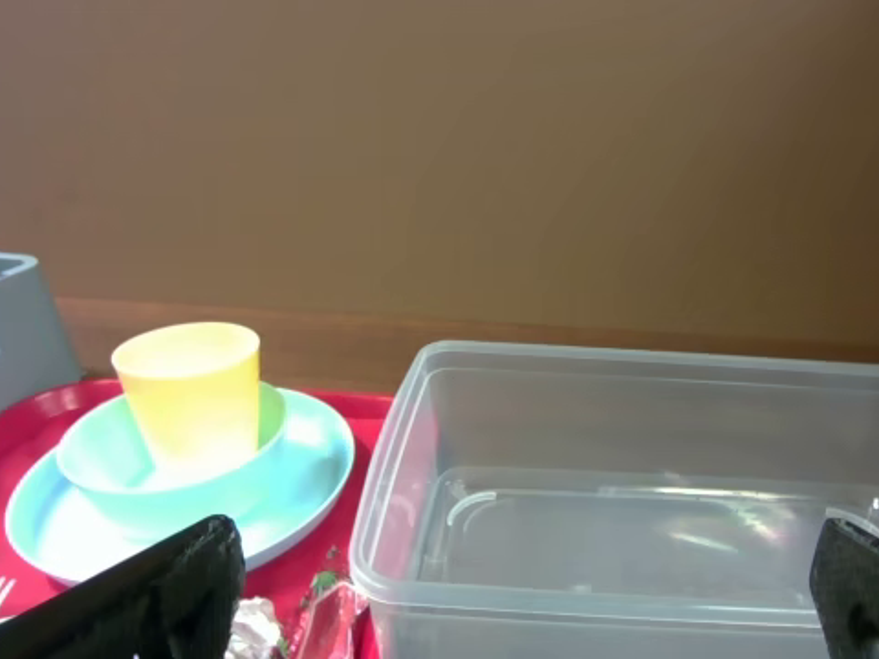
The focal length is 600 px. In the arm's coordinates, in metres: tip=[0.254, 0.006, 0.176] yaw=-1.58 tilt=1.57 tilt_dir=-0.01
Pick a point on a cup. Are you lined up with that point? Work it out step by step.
Cup: pixel (191, 392)
Spot straight below the gripper: below the picture
Error right in the picture ≈ -0.175 m
Error up in the picture ≈ 0.201 m
Picture right, in the arm's axes = (cos(yaw), sin(yaw)) = (cos(-1.58), sin(-1.58)) = (-0.009, -1.000)
Picture up, in the arm's axes = (-sin(yaw), cos(yaw)) = (1.000, -0.009)
Move = error right · picture right + error up · picture up = -0.175 · (-0.009, -1.000) + 0.201 · (1.000, -0.009) = (0.203, 0.173) m
Goal = tip + move = (0.254, 0.006) + (0.203, 0.173) = (0.457, 0.179) m
Length of the move = √(0.203² + 0.173²) = 0.267 m
Lined up (within 0.02 m)? 0.267 ≥ 0.02, so no
